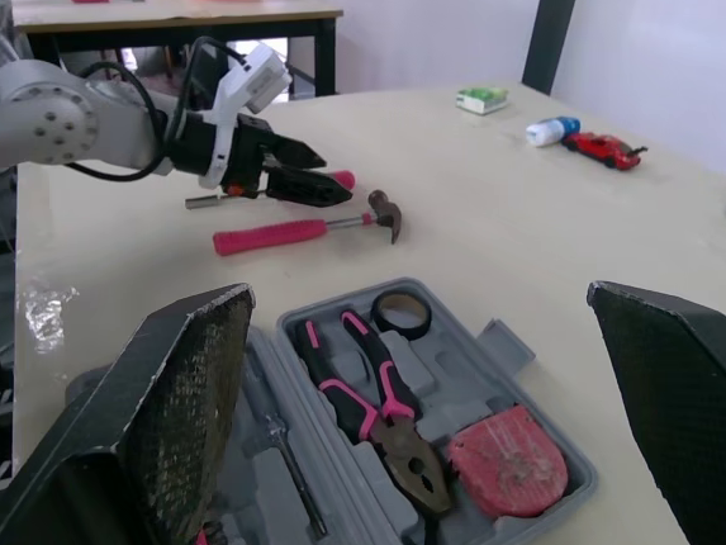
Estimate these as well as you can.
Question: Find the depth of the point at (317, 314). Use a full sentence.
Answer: Judging by eye, the point at (317, 314) is 357 millimeters from the camera.

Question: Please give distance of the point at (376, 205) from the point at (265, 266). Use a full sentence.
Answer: The actual distance between the point at (376, 205) and the point at (265, 266) is close to 137 millimeters.

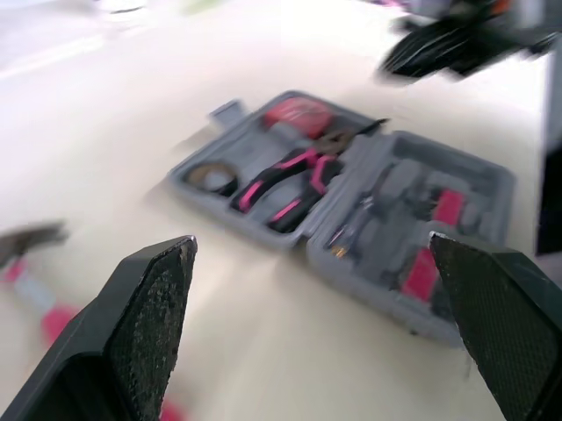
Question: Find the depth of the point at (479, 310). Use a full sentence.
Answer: Judging by eye, the point at (479, 310) is 79 millimeters from the camera.

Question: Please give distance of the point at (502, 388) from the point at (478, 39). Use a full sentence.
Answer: The actual distance between the point at (502, 388) and the point at (478, 39) is close to 237 millimeters.

